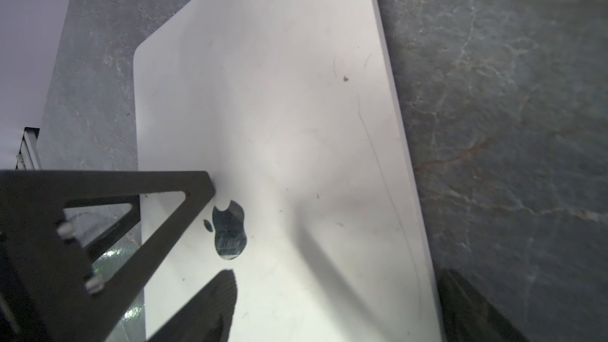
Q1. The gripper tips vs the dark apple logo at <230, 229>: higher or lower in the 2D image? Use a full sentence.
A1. In the 2D image, the gripper tips appear lower than the dark apple logo at <230, 229>.

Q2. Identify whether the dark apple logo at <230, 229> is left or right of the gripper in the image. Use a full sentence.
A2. To center on the dark apple logo at <230, 229>, the arm must translate left.

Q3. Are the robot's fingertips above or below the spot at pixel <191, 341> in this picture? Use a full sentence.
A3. The robot's fingertips appear above the spot at pixel <191, 341> in the picture.

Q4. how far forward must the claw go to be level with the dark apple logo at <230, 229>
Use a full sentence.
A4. To be level with the dark apple logo at <230, 229>, the gripper must still advance 4.8 centimetres.

